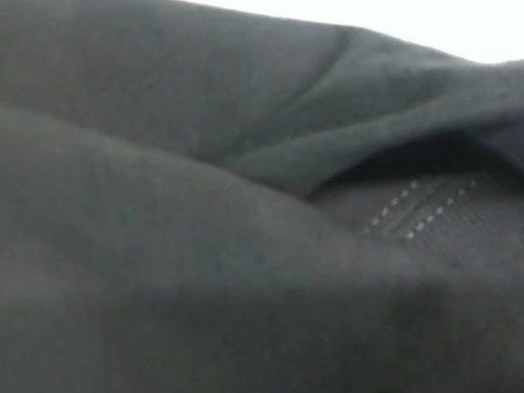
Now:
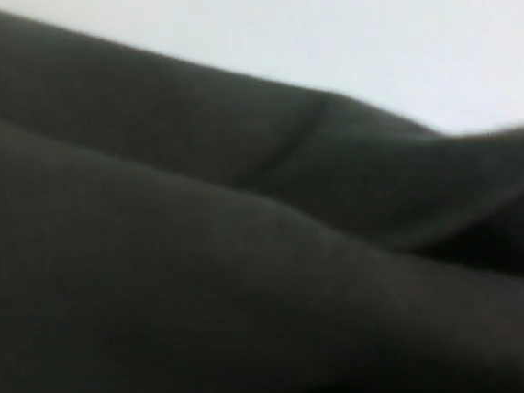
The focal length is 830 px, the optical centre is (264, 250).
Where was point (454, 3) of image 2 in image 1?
out of view
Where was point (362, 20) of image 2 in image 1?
out of view
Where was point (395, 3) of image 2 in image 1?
out of view
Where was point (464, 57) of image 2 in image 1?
out of view
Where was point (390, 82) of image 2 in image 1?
out of view
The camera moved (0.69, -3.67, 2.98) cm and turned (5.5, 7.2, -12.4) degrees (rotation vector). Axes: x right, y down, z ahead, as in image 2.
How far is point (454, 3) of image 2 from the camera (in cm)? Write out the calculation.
Match in image 1: out of view, so can't triangulate
Depth by eye ≈ 12.1 cm
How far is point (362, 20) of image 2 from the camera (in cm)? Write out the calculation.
Match in image 1: out of view, so can't triangulate
Depth by eye ≈ 12.2 cm
